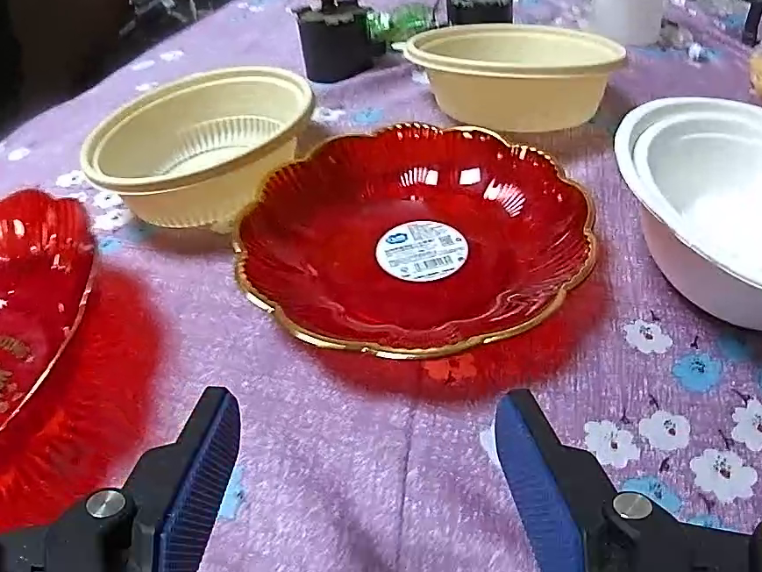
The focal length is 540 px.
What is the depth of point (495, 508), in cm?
16.1
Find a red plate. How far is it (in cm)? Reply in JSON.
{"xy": [405, 242], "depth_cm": 26.4}
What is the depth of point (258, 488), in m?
0.175
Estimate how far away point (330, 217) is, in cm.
27.9
